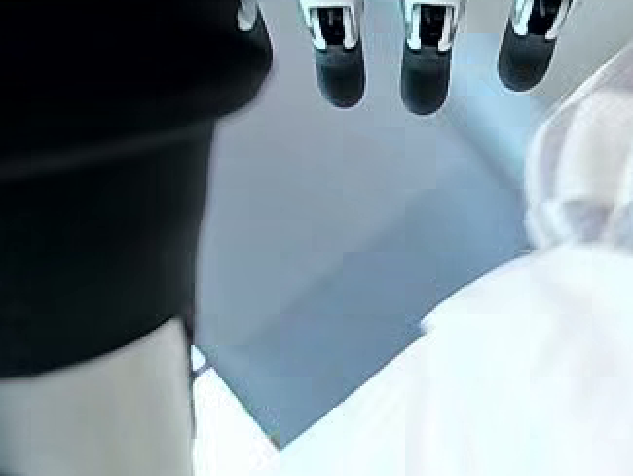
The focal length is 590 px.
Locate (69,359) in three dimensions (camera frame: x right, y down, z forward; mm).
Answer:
(-25, 13, 64)

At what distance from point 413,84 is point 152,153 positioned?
0.516ft

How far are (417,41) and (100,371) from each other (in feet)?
0.49

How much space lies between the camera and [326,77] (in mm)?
190

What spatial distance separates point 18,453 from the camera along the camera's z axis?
0.224 ft

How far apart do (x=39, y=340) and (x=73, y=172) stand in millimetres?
18

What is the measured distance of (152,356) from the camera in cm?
7.0

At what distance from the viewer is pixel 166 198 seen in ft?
0.20

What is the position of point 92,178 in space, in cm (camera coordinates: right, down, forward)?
(-2.0, -0.5, 5.7)

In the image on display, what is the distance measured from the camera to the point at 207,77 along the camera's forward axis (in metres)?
0.06

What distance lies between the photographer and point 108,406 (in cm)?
6.9

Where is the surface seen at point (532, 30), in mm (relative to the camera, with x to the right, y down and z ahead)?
(62, -60, 164)

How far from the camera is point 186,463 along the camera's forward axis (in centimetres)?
8.0

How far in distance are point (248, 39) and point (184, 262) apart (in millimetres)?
25

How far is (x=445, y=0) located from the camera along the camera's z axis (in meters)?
0.16

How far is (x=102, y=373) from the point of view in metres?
0.07
